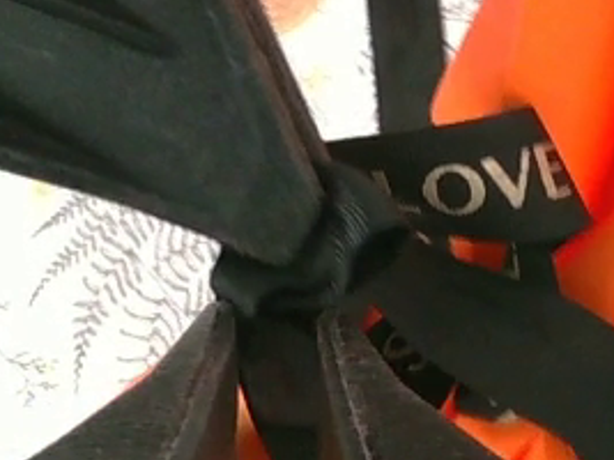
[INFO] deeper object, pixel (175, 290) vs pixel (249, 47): pixel (175, 290)
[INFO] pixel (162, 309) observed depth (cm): 31
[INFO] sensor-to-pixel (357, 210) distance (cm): 14
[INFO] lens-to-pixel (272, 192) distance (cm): 13
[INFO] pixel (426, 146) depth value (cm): 16
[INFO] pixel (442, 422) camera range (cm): 10
